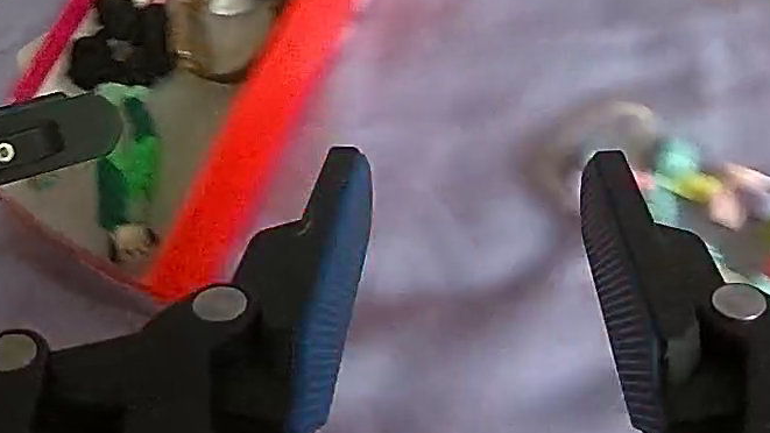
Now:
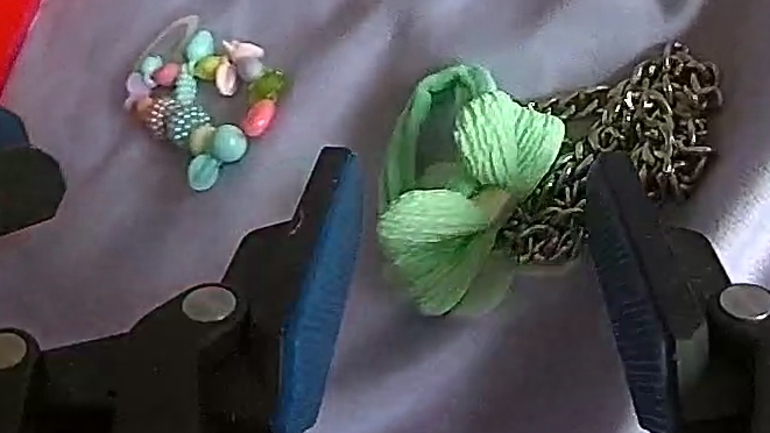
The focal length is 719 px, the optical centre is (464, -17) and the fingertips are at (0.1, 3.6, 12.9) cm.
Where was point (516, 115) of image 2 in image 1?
out of view
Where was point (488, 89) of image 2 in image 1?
out of view
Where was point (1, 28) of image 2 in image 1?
[310, 40]
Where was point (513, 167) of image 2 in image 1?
out of view
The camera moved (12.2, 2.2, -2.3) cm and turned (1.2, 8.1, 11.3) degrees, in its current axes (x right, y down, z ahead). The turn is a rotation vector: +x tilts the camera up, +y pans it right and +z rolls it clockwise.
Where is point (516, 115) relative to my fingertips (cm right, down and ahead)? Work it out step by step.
In image 1: out of view, so can't triangulate
Depth by eye ≈ 13.7 cm
Right of the camera = (x - centre x) × depth / focal length = (516 - 464) × 13.7 / 719 = 1.0 cm
Down from the camera = (y - centre y) × depth / focal length = (115 - (-17)) × 13.7 / 719 = 2.5 cm
Offset = (right, down, depth) - fingertips = (1.0, 2.5, 13.7) - (0.1, 3.6, 12.9) = (0.9, -1.1, 0.8) cm
Between the fingers? maybe
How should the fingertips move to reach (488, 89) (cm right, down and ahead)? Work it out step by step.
In image 1: out of view, so can't triangulate
Depth by eye ≈ 15.0 cm
Right of the camera = (x - centre x) × depth / focal length = (488 - 464) × 15.0 / 719 = 0.5 cm
Down from the camera = (y - centre y) × depth / focal length = (89 - (-17)) × 15.0 / 719 = 2.2 cm
Offset = (right, down, depth) - fingertips = (0.5, 2.2, 15.0) - (0.1, 3.6, 12.9) = (0.4, -1.4, 2.1) cm
Between the fingers? no
